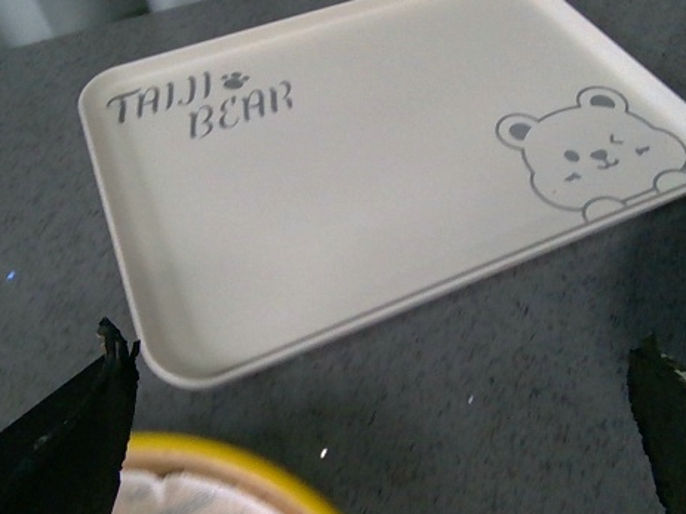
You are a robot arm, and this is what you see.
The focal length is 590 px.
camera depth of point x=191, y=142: 0.409 m
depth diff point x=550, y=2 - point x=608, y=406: 0.198 m
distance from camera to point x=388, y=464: 0.279 m
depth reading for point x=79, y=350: 0.310 m
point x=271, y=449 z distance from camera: 0.281 m
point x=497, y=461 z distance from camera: 0.281 m
